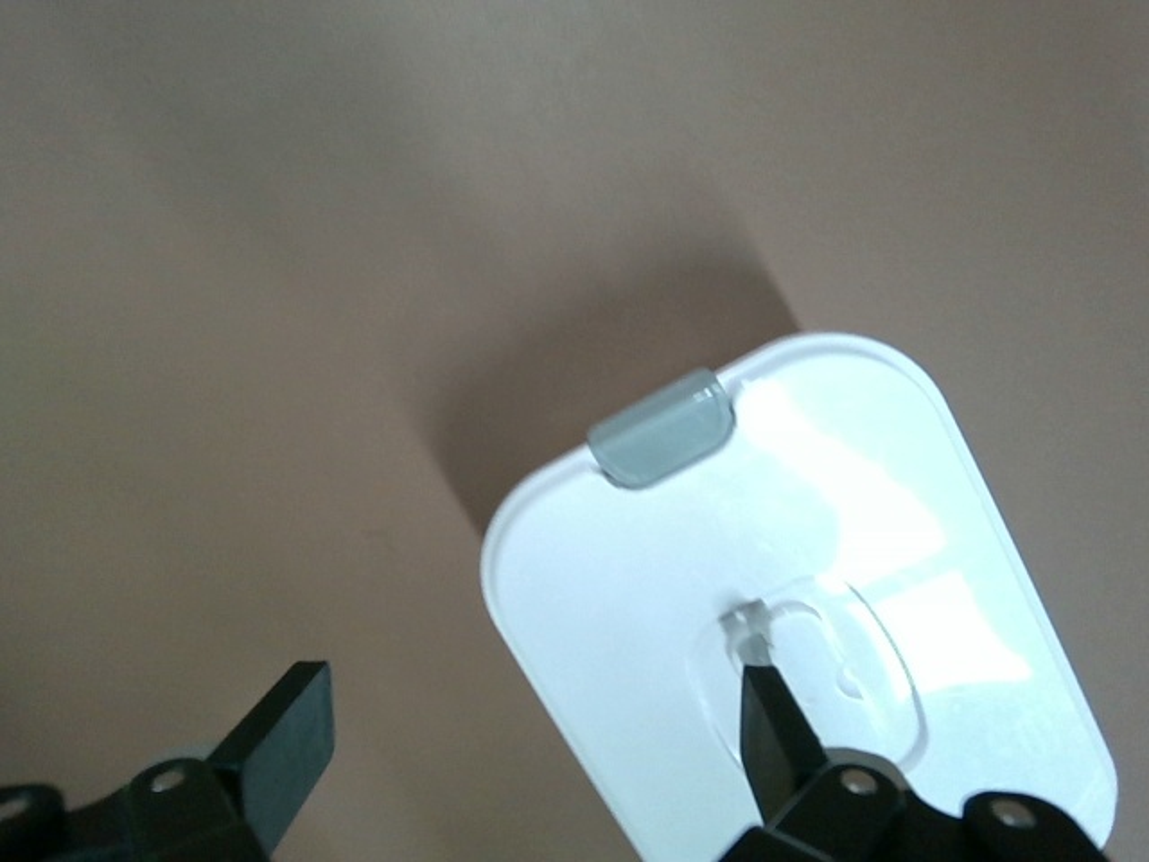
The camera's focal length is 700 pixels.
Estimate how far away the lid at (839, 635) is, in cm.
34.3
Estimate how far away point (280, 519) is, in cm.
49.6
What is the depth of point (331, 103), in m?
0.437
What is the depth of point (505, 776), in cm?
53.5
